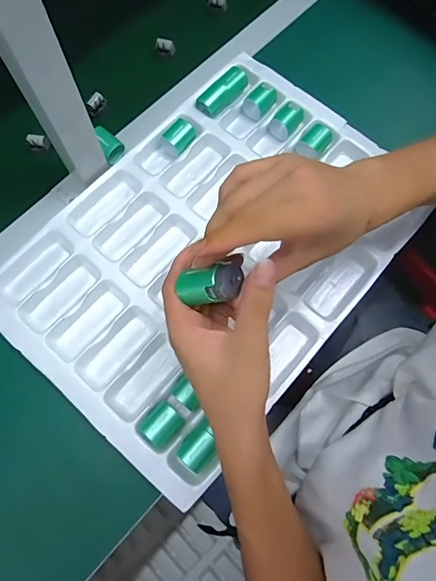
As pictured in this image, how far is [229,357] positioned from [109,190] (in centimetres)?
29.1

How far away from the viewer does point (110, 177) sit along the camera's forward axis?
488 mm

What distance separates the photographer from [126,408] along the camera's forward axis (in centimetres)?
42.5

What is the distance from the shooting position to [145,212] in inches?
19.39

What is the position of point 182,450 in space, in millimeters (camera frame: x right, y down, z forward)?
(-34, 154, 401)

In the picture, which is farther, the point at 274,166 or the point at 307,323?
the point at 307,323

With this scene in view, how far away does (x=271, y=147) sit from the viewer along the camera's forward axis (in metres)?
0.514

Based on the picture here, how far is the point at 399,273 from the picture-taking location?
1164 millimetres

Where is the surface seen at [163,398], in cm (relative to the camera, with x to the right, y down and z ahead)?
(-5.5, 10.8, 41.6)

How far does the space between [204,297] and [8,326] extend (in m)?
0.241

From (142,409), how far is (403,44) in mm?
598

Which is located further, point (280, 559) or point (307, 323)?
point (307, 323)

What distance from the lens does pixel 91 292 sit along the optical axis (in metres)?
0.448

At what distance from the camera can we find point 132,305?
1.444 ft

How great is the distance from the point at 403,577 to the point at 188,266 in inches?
9.50

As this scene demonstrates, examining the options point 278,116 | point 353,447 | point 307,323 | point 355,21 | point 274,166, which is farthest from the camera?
point 355,21

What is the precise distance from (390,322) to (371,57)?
0.382 metres

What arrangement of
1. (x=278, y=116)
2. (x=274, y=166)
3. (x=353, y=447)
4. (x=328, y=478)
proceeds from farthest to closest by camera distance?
1. (x=278, y=116)
2. (x=353, y=447)
3. (x=328, y=478)
4. (x=274, y=166)

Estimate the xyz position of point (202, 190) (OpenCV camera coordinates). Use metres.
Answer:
(-0.019, -0.120, 0.491)

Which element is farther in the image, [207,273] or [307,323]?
[307,323]

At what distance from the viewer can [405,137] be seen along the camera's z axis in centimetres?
63.8

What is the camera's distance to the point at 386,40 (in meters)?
0.578

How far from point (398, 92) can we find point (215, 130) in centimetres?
30.0
